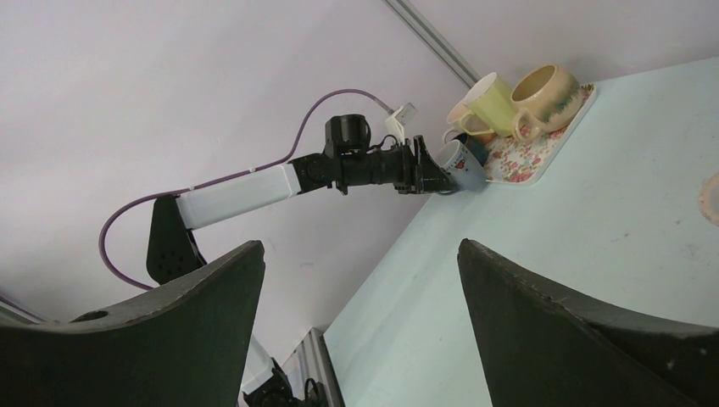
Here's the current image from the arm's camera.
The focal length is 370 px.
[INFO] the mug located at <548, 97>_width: 0.10 m
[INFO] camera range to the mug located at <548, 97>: 0.57 m
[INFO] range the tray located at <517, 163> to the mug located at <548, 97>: 0.13 m
